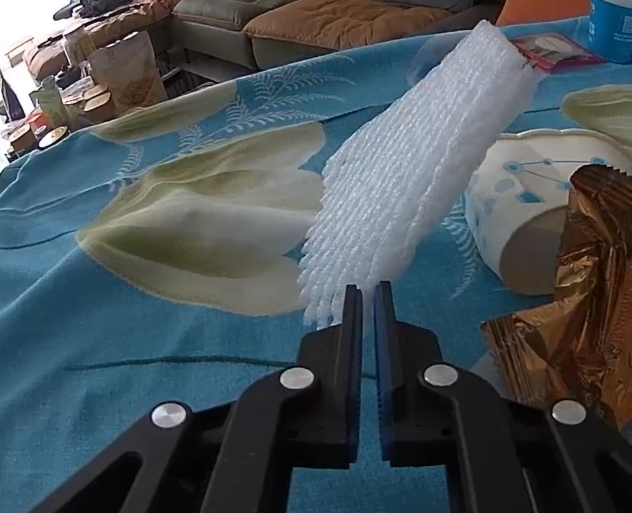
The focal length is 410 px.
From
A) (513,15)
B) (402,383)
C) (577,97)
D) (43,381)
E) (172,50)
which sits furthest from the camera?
(172,50)

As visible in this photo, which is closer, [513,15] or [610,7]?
[610,7]

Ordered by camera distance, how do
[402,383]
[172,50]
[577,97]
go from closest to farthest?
1. [402,383]
2. [577,97]
3. [172,50]

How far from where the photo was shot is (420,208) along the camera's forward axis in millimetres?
125

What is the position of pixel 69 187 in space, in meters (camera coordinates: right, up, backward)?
(-0.176, 0.041, -0.253)

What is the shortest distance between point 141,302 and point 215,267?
0.129 feet

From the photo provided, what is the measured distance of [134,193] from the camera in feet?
0.780

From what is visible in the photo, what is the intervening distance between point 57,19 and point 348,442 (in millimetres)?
4108

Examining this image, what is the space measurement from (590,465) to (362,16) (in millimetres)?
1459

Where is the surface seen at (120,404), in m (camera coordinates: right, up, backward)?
(-0.082, -0.064, -0.151)

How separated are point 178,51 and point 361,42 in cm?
133.8

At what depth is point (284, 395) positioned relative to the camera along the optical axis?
7.4 cm

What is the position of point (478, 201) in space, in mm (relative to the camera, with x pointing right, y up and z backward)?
(66, 22, -159)

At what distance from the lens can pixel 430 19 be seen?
113.7cm

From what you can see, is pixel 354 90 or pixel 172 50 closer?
pixel 354 90

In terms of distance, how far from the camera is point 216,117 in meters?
0.270

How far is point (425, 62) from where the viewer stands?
282mm

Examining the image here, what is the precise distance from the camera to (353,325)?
4.00 inches

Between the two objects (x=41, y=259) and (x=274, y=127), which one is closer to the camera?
(x=41, y=259)

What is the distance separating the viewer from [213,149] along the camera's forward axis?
9.98 inches

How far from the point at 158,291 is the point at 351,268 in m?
0.100

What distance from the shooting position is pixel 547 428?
6.2 cm

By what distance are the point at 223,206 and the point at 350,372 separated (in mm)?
152
